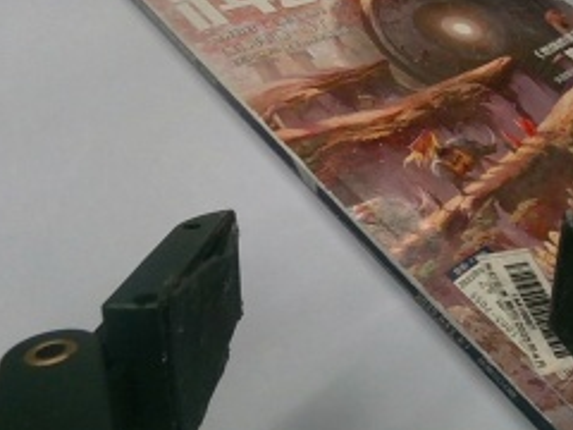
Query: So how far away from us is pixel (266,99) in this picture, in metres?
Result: 0.195
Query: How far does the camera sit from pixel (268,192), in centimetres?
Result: 17.4
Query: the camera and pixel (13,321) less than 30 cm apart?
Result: yes
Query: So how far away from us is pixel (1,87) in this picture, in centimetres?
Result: 19.8
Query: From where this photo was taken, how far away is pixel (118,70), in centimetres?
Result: 20.9
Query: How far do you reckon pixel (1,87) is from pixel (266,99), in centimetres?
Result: 9.4
